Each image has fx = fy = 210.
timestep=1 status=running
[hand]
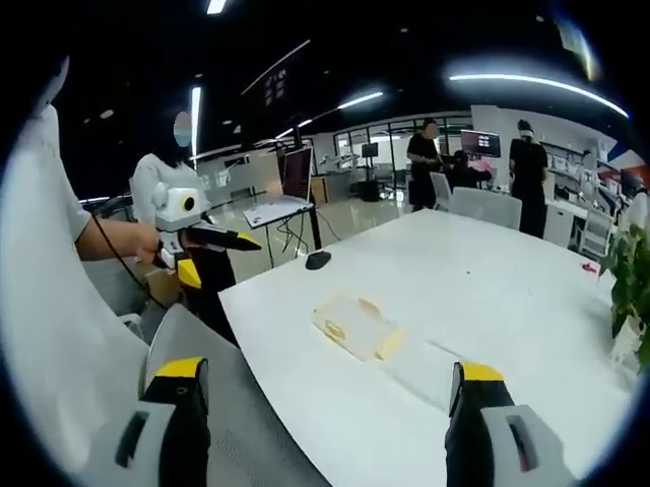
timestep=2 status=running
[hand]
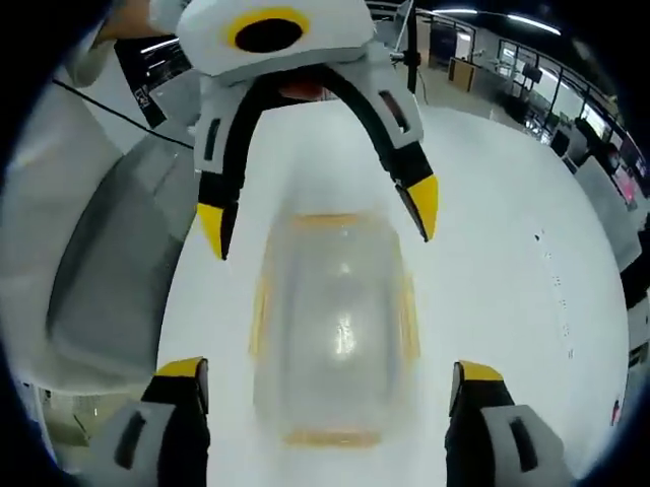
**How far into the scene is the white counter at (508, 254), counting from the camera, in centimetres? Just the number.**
22.9

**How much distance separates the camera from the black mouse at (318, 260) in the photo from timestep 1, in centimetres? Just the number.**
69.7

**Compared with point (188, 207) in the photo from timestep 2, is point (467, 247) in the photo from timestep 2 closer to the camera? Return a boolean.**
True

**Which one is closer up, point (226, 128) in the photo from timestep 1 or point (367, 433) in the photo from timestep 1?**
point (367, 433) in the photo from timestep 1

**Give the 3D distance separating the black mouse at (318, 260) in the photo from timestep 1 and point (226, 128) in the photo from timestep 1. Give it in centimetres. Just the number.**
515.5

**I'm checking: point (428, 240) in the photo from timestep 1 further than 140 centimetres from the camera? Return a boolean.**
False

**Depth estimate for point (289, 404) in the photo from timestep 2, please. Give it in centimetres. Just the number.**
17.6

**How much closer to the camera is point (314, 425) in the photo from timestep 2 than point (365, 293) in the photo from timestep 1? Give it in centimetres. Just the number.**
36.3

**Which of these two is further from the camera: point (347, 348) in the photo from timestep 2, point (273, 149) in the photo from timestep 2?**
point (273, 149) in the photo from timestep 2

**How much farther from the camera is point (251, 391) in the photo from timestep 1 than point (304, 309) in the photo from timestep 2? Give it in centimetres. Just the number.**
9.1

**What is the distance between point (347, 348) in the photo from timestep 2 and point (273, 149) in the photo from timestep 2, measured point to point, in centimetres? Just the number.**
38.1

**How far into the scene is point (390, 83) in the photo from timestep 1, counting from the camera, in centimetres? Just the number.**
344.5

